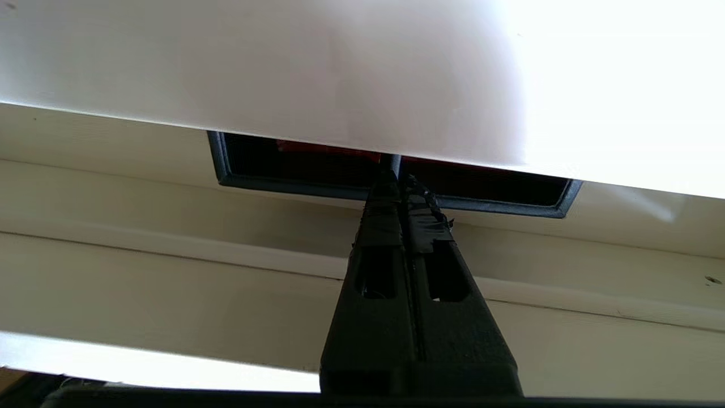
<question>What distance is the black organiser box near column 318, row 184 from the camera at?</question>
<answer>15.6 cm</answer>
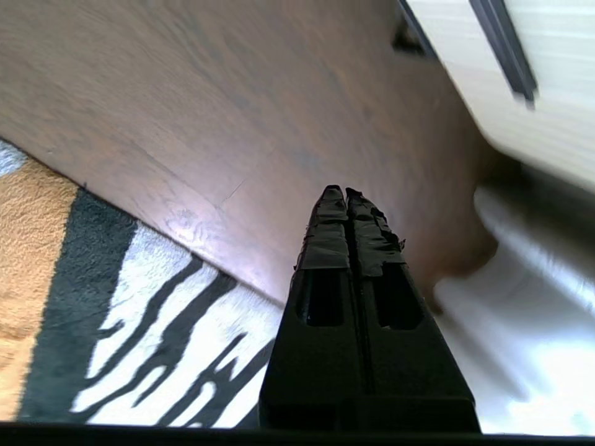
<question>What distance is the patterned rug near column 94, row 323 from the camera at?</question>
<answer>64.0 cm</answer>
